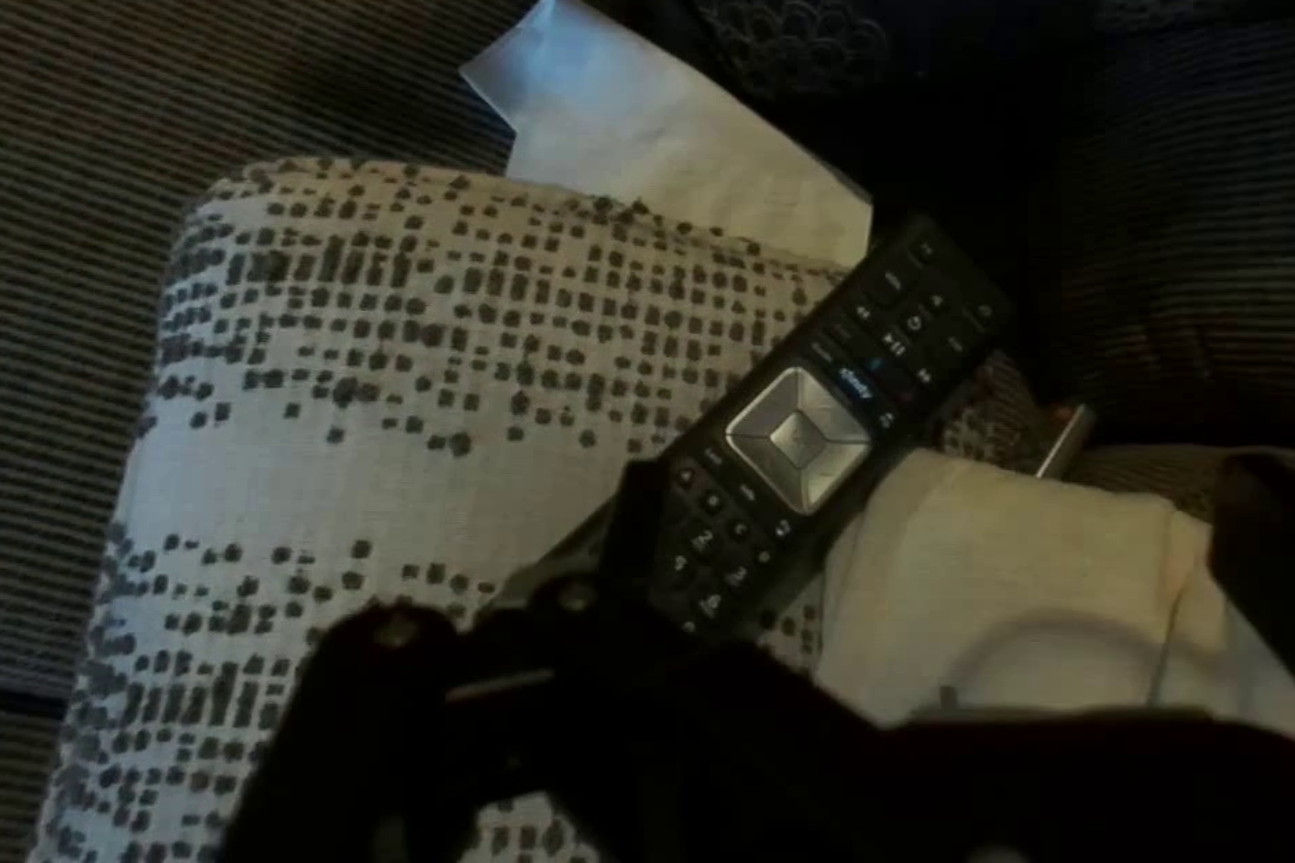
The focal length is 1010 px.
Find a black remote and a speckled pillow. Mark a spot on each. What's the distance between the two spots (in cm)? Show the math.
Black remote: at (781, 462), depth ~ 27.8 cm
Speckled pillow: at (451, 335), depth ~ 28.4 cm
Difference across the image ~ 9.9 cm
Depth difference = 28.4 - 27.8 = 0.6 cm
Distance = sqrt(difference across the image**2 + depth difference**2) = sqrt(9.9**2 + 0.6**2) = 9.9 cm
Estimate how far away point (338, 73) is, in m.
0.420
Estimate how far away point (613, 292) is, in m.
0.303
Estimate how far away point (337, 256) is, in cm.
28.9
